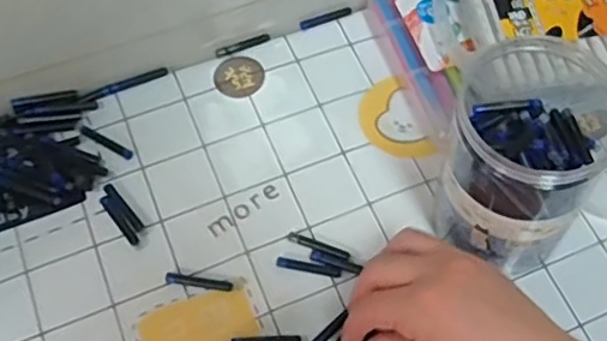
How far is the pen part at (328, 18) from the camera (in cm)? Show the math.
Edges: (298, 26), (352, 10)
Physical span ≈ 4.8 cm
Span in pixels = √((352 - 298)² + (26 - 10)²) = 56 px
Focal length ≈ 710 px
Distance = focal length · physical span / span in pixels = 710 · 4.8 / 56 = 60.9 cm
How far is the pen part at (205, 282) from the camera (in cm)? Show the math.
Edges: (165, 278), (236, 287)
Physical span ≈ 5.0 cm
Span in pixels = √((236 - 165)² + (287 - 278)²) = 72 px
Distance = focal length · physical span / span in pixels = 710 · 5.0 / 72 = 49.3 cm
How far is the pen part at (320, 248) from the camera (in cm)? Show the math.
Edges: (287, 235), (354, 263)
Physical span ≈ 5.2 cm
Span in pixels = √((354 - 287)² + (263 - 235)²) = 73 px
Distance = focal length · physical span / span in pixels = 710 · 5.2 / 73 = 50.6 cm
